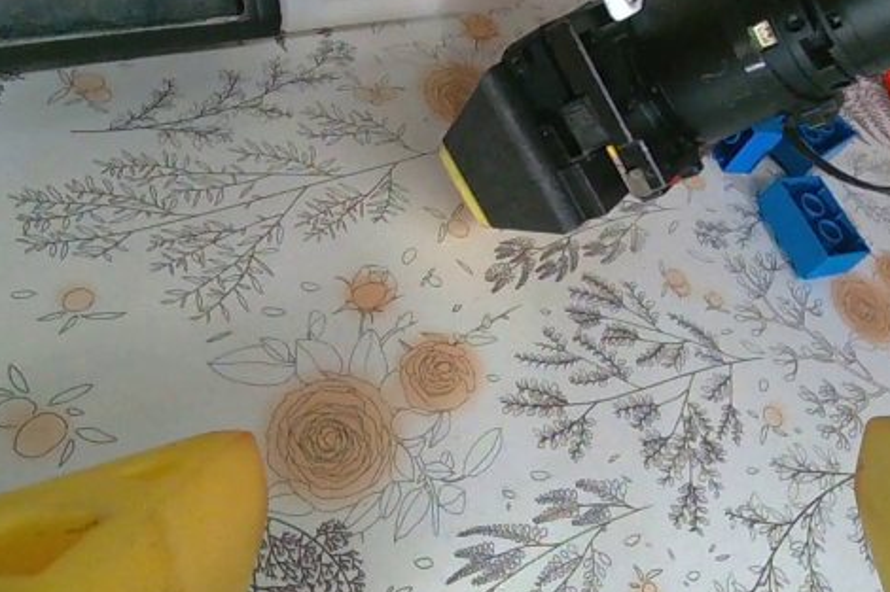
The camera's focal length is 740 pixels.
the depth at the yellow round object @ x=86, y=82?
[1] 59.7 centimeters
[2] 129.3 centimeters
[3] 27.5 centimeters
[3]
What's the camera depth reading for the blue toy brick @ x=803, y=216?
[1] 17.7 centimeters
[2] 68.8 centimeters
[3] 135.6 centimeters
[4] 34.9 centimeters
[4]
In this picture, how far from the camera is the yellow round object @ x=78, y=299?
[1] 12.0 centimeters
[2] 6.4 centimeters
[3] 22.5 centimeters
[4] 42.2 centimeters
[3]
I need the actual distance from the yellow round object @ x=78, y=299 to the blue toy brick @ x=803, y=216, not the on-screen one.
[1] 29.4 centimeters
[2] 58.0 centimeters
[1]
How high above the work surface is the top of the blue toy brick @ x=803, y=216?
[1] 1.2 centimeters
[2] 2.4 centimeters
[2]
